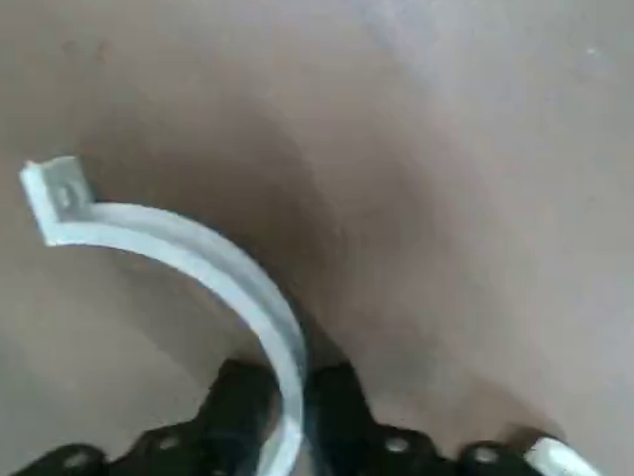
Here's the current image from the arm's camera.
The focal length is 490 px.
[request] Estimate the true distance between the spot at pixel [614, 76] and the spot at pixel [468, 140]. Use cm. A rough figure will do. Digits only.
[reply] 4
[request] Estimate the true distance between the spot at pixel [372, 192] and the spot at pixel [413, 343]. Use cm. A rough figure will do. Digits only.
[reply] 5
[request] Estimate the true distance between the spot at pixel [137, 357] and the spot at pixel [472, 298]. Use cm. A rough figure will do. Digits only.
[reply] 11
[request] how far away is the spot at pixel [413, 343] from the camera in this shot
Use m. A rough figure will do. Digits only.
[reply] 0.16
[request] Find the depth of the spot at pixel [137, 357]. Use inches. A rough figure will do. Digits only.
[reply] 7
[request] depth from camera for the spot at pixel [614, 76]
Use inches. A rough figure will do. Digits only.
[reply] 5
